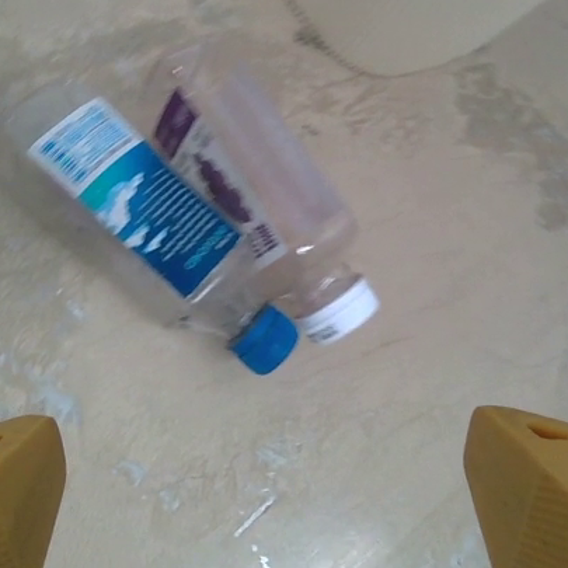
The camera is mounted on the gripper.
What does the colourful label near [94, 154] measure across in centimeters? Round it. Answer in JSON. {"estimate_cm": 4}
How long is the colourful label near [94, 154] please in centimeters? Round it. Answer in JSON. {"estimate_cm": 9}
What distance separates the white cap from the camera in centimeters? Round it. Answer in JSON. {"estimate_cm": 26}
distance camera the colourful label near [94, 154]
(Unit: centimeters) Round it. Answer in JSON. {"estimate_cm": 23}
